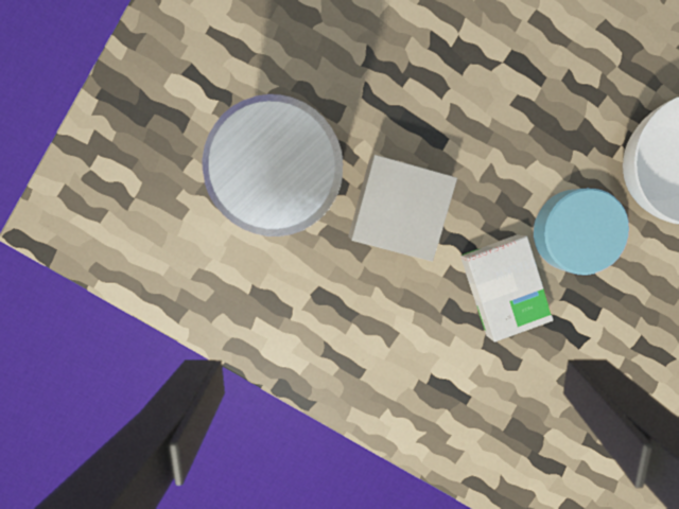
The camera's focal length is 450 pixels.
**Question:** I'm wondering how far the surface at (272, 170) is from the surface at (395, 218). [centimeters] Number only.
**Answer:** 12

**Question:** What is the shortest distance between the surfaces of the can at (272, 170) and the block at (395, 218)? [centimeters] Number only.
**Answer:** 2

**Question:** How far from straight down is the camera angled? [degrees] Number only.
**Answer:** 7

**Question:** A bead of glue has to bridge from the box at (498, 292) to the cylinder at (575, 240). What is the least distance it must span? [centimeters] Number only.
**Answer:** 1

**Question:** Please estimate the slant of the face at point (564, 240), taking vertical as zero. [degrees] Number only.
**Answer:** 90

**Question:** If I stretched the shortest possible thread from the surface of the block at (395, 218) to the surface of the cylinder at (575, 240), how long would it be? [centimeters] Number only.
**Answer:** 8

